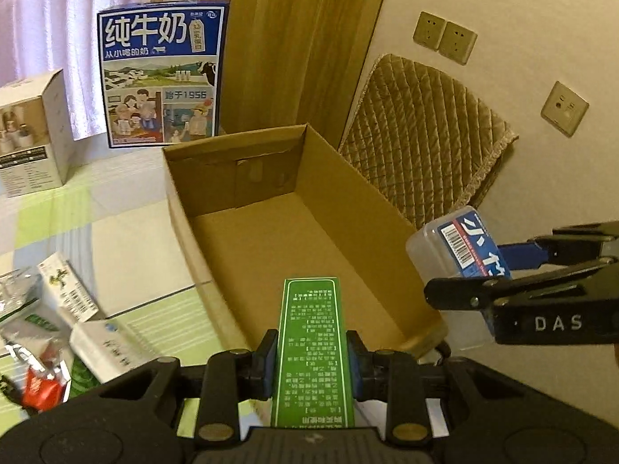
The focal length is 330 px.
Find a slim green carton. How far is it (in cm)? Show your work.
Pixel: (312, 348)
Edges: (277, 353), (348, 353)
Apparent size = 348 - 277 = 71 px
Actual size ≈ 2.6 cm
Depth = focal length * actual size / apparent size = 330 * 2.6 / 71 = 12.1 cm
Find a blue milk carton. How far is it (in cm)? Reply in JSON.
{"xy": [164, 72], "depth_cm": 46.2}
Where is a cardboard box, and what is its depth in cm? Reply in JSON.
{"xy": [187, 223], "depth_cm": 28.9}
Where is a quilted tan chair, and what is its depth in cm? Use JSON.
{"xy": [427, 152], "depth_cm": 72.8}
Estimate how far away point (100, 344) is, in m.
0.266
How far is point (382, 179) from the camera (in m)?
0.864
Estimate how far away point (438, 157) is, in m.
0.707
